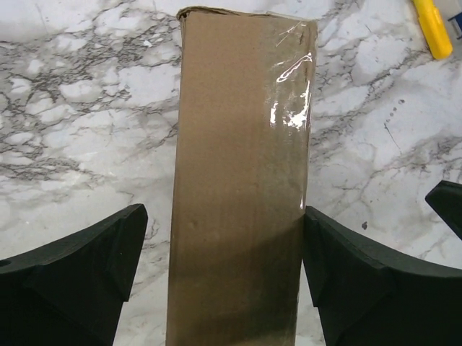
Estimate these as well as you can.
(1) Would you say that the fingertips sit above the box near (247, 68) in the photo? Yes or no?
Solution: No
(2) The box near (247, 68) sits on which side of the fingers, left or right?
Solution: Right
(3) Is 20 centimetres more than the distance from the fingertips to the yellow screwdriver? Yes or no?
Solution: No
